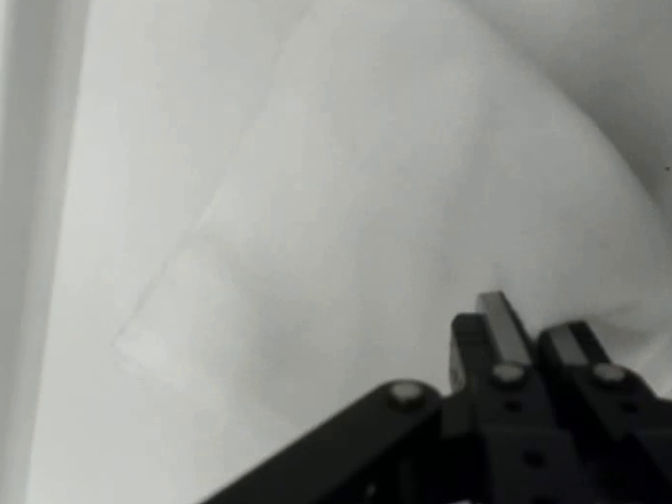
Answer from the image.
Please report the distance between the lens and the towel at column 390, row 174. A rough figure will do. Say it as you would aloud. Twenty-two centimetres.
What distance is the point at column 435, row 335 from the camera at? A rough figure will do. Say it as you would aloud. Twenty-three centimetres.
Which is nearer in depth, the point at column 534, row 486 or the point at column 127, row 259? The point at column 534, row 486.
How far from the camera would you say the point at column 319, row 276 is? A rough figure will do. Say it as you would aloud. Twenty-four centimetres.
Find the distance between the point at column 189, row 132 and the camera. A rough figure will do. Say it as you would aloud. Twenty-six centimetres.
